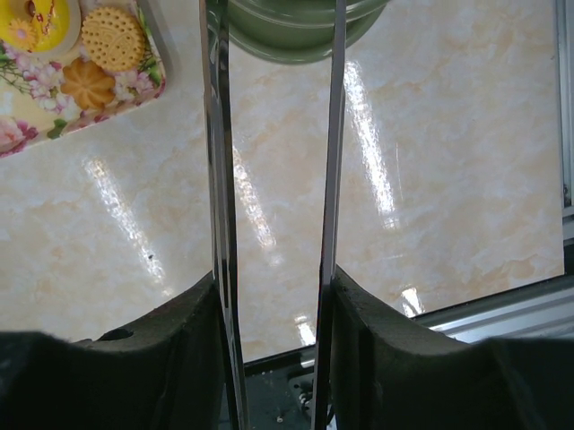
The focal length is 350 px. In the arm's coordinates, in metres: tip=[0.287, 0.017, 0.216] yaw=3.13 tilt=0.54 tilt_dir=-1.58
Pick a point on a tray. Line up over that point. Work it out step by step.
Tray: at (39, 114)
Going straight down, the gripper lands at: (281, 169)
Gap right in the picture ≈ -0.220 m
Gap up in the picture ≈ 0.051 m
Picture right, in the arm's axes = (cos(yaw), sin(yaw)) = (cos(3.13), sin(3.13)) = (-1.000, 0.012)
Picture up, in the arm's axes = (-sin(yaw), cos(yaw)) = (-0.012, -1.000)
Move = gap right × picture right + gap up × picture up = -0.220 × (-1.000, 0.012) + 0.051 × (-0.012, -1.000) = (0.219, -0.054) m
Goal = tip + move = (0.287, 0.017) + (0.219, -0.054) = (0.506, -0.037) m
Length of the move = √(0.219² + (-0.054)²) = 0.226 m
Already lined up (within 0.02 m)? 0.226 ≥ 0.02, so no
